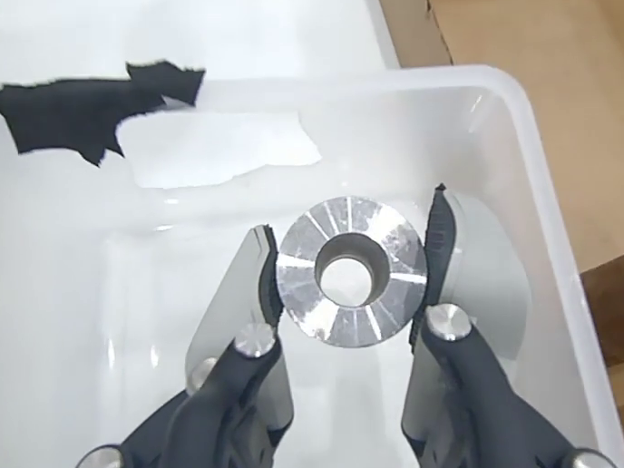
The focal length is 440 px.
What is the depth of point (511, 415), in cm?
7.3
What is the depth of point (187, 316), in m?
0.21
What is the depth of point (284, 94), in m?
0.15
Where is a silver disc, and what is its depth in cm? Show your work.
Pixel: (346, 227)
Endpoints: (351, 196), (351, 346)
Apparent size = 346 − 196 = 150 px
True size ≈ 4.0 cm
Depth = focal length × true size / apparent size = 440 × 4.0 / 150 = 11.7 cm
